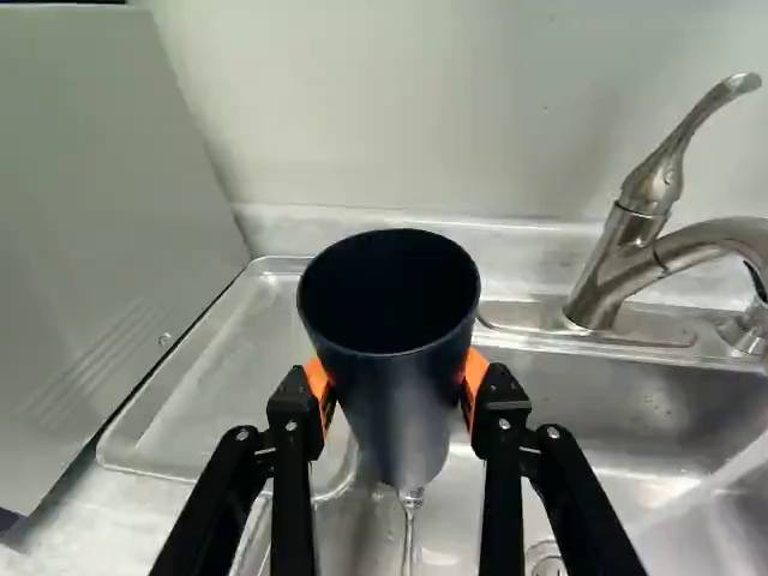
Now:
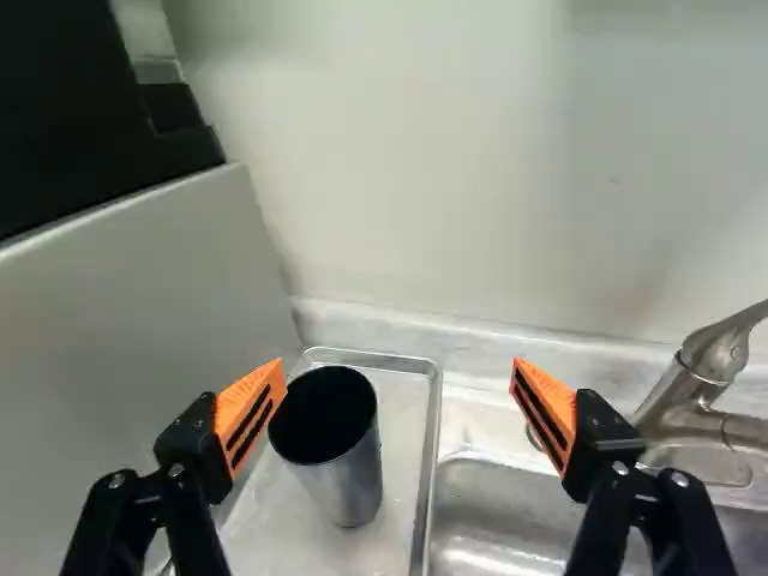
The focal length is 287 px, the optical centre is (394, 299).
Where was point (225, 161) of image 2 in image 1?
[126, 2]
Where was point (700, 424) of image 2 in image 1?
[635, 261]
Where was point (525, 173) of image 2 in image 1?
[458, 14]
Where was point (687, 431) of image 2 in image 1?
[623, 276]
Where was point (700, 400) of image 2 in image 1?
[637, 241]
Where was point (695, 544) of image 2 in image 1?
on the gripper
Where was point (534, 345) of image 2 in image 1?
[483, 231]
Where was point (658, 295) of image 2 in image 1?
[602, 163]
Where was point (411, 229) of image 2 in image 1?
[346, 101]
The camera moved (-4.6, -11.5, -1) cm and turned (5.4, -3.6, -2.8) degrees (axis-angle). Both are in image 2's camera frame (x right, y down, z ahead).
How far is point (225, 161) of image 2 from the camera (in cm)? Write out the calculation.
In image 1: (126, 2)
Lens distortion: too large to triangulate
Depth ~ 29.0 cm
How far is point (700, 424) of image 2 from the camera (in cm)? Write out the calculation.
In image 1: (635, 261)
Lens distortion: too large to triangulate
Depth ~ 25.3 cm
